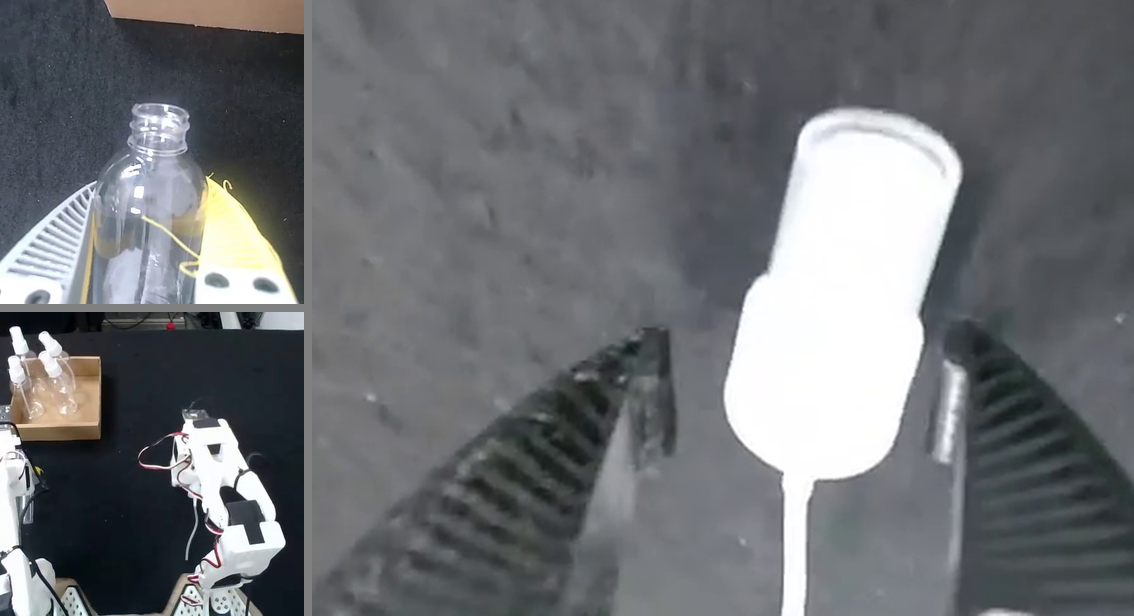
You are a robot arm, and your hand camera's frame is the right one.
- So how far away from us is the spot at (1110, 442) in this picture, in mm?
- Roughly 145 mm from the viewpoint.
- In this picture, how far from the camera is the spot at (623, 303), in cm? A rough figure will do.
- 13 cm.
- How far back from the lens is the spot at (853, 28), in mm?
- Around 103 mm.
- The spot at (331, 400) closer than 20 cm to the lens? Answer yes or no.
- yes
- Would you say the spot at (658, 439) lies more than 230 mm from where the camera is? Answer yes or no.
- no
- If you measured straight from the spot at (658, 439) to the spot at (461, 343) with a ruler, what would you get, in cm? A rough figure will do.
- It comes to 3 cm.
